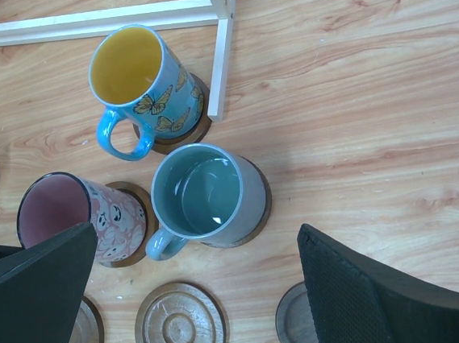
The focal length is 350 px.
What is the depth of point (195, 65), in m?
0.451
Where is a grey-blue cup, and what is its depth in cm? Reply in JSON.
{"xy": [208, 192], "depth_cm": 40.3}
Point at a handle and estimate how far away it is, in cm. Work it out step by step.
Position in the image: (165, 244)
Opposite edges: (153, 260), (173, 234)
Span in pixels = √((173 − 153)² + (260 − 234)²) = 33 px
True span ≈ 3.3 cm
Depth = focal length × true span ÷ span in pixels = 350 × 3.3 ÷ 33 = 35.0 cm
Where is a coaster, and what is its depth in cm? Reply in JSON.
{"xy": [180, 318], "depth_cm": 39.8}
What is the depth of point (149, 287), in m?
0.423
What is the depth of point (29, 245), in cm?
33.5
